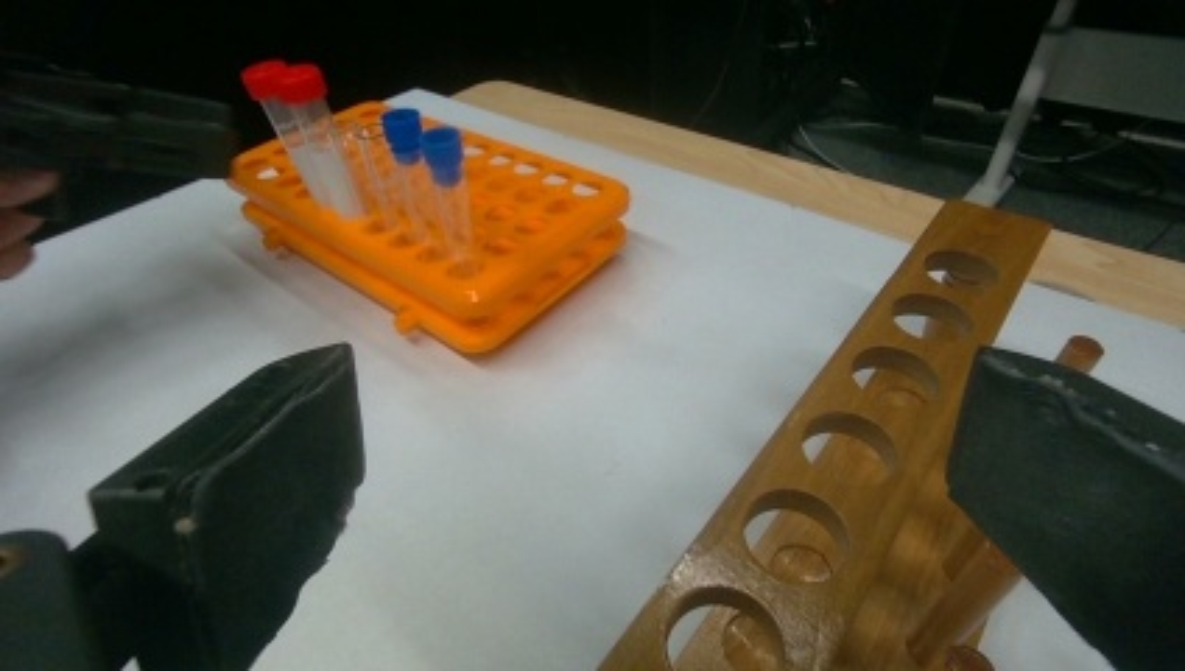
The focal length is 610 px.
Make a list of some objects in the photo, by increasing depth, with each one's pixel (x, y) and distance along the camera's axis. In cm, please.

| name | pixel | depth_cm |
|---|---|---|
| wooden test tube rack | [904, 571] | 19.7 |
| blue-capped test tube | [442, 149] | 23.5 |
| blue-capped test tube | [401, 127] | 24.6 |
| blue-capped test tube | [300, 88] | 27.4 |
| orange test tube rack | [543, 225] | 31.2 |

